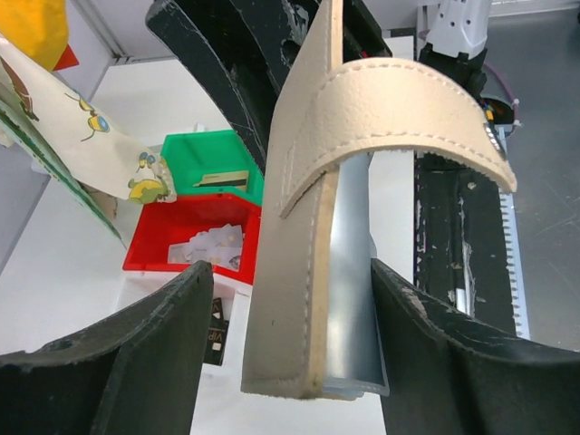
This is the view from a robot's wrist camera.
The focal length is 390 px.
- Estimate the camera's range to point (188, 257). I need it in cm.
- 60.2 centimeters.
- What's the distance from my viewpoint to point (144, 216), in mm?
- The depth is 580 millimeters.
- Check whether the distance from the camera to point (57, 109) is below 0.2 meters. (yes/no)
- no
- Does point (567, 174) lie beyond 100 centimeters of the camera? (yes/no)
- no
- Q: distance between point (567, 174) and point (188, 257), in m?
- Close to 0.560 meters.
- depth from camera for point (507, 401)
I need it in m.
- Roughly 0.052 meters.
